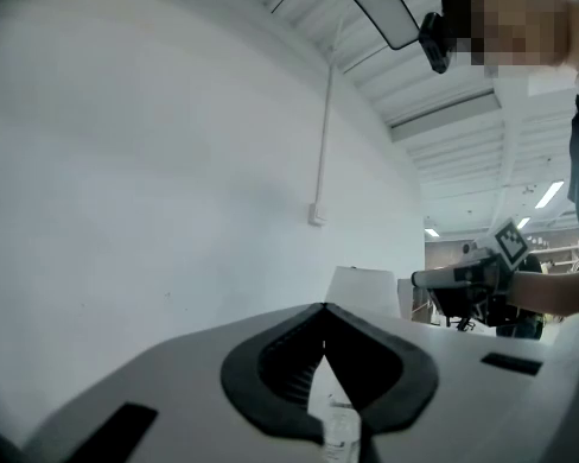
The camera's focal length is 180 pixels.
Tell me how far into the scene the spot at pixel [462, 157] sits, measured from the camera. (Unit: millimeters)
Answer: Roughly 1534mm.
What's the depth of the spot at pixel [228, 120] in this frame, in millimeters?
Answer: 589mm from the camera.
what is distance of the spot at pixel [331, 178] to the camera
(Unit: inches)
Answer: Maybe 35.2in.
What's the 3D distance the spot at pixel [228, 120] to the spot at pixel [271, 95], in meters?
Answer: Around 0.272m, point to point.
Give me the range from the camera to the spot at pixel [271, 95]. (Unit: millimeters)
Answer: 695mm, roughly.
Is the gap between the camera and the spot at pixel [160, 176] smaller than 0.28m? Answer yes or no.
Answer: No.
